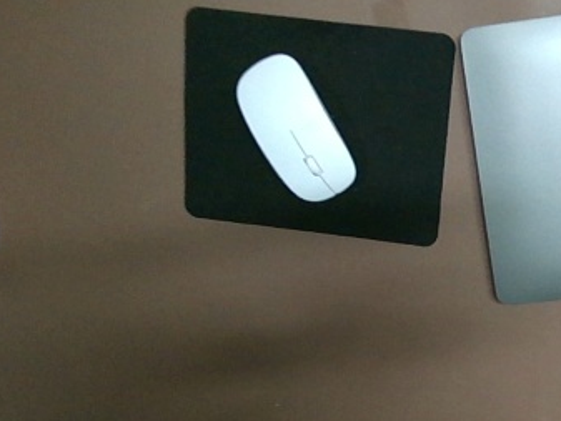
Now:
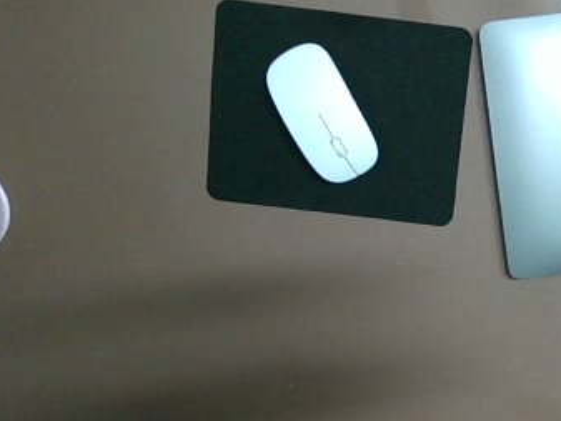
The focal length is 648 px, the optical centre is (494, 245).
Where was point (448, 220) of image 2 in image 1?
[432, 240]
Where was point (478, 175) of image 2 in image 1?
[464, 192]
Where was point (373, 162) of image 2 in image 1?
[351, 180]
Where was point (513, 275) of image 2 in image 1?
[501, 299]
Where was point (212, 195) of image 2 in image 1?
[190, 212]
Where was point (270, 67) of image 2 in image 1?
[240, 80]
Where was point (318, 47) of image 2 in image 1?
[290, 58]
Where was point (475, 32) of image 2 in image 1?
[457, 39]
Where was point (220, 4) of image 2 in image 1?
[189, 12]
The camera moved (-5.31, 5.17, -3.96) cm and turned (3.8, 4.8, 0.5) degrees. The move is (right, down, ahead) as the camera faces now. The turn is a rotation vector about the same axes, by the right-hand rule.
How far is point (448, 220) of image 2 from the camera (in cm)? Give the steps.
In image 1: (432, 240)
Lens distortion: small
Without the rotation = (432, 240) rotated by (-3.8, -4.8, -0.5) degrees = (377, 284)
Shift in x = 377 - 448 = -71 px
Pixels from centre = 377 - 494 = -117 px
Depth = (focal length × move right - pixels from centre × move ahead) / shift = (648 × (-5.31) - (-117) × (-3.96)) / (-71) = (-3440.88 - 463.32) / (-71) = -3904.2 / (-71) = 55.0 cm
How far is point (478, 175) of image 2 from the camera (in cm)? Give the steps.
In image 1: (464, 192)
Lens distortion: small
Without the rotation = (464, 192) rotated by (-3.8, -4.8, -0.5) degrees = (409, 235)
Shift in x = 409 - 478 = -69 px
Pixels from centre = 409 - 494 = -85 px
Depth = (focal length × move right - pixels from centre × move ahead) / shift = (648 × (-5.31) - (-85) × (-3.96)) / (-69) = (-3440.88 - 336.6) / (-69) = -3777.48 / (-69) = 54.7 cm
